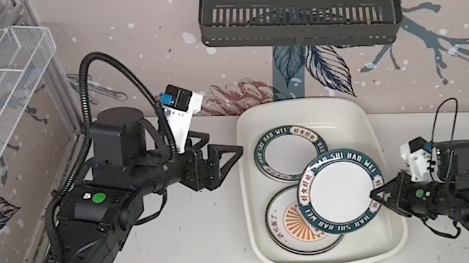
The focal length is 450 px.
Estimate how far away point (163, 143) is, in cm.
68.8
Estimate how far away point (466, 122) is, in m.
1.223
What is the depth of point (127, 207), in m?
0.543
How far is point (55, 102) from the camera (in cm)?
119.0
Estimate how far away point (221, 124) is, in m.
1.267
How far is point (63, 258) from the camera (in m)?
0.483
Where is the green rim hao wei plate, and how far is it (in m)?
(282, 151), 1.159 m
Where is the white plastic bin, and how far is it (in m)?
(311, 169), 0.959 m
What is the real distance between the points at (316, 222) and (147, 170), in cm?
41.0
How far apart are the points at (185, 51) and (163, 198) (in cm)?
54.7
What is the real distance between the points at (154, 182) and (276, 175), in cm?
48.9
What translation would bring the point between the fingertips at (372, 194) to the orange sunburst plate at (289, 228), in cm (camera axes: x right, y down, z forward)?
-16.1, 8.2, 9.6
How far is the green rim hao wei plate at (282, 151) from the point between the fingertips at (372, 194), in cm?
32.3
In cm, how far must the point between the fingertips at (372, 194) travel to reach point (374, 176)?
3.9
